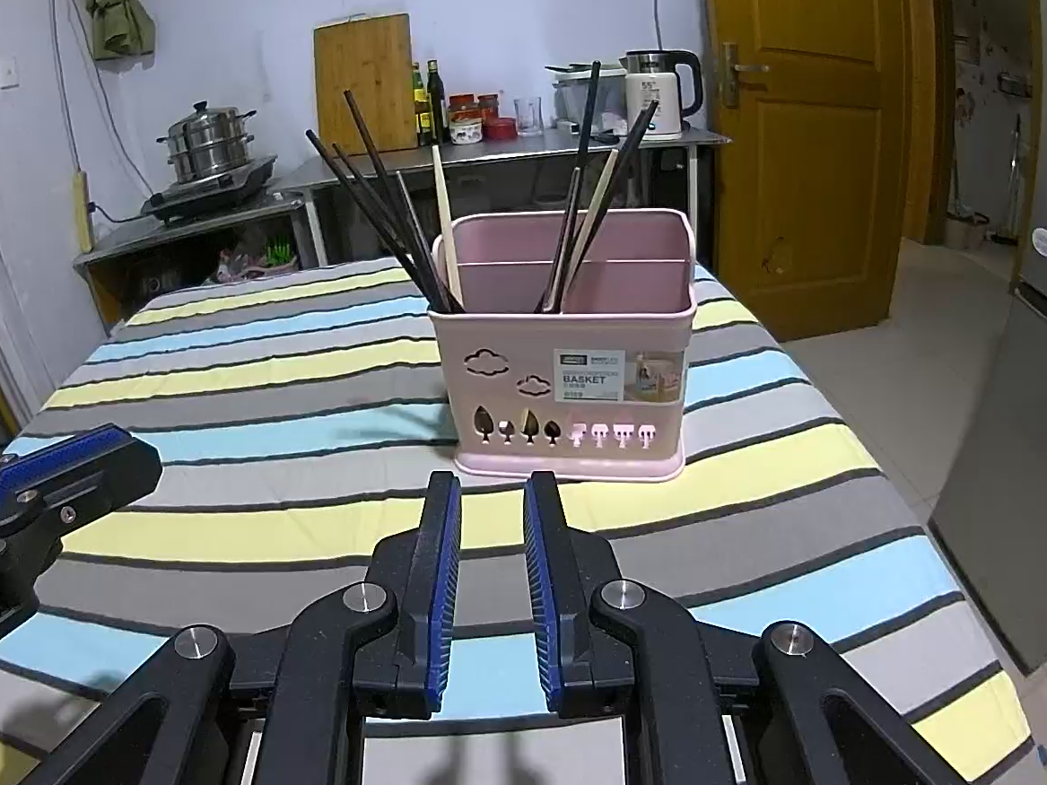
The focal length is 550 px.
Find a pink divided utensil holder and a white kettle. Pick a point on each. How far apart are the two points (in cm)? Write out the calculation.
Pink divided utensil holder: pixel (582, 390), depth ≈ 30.0 cm
White kettle: pixel (652, 78), depth ≈ 120.8 cm
Offset in the image plane ≈ 78.1 cm
Depth offset = 120.8 − 30.0 = 90.8 cm
Straight-line distance = √(offset in the image plane² + depth offset²) = √(78.1² + 90.8²) = 119.8 cm
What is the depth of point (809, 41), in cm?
123.6
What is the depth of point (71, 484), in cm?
12.3
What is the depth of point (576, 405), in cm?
30.7
